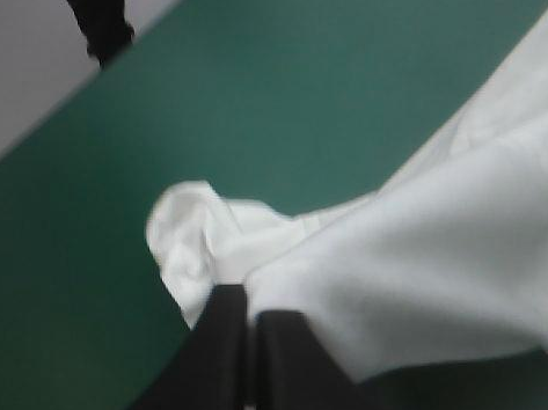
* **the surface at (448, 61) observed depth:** 51.3 cm.
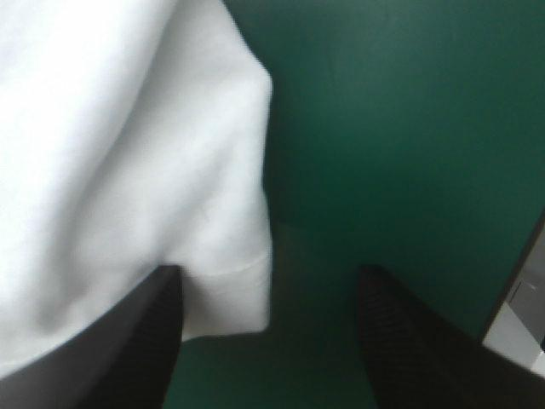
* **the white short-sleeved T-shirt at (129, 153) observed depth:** 10.7 cm.
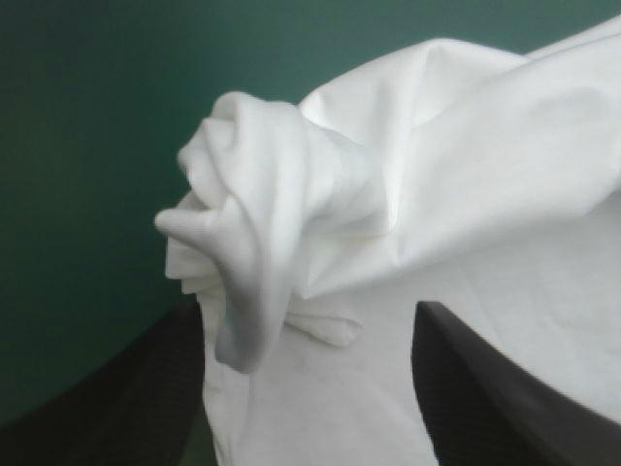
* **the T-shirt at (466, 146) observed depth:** 20.3 cm.
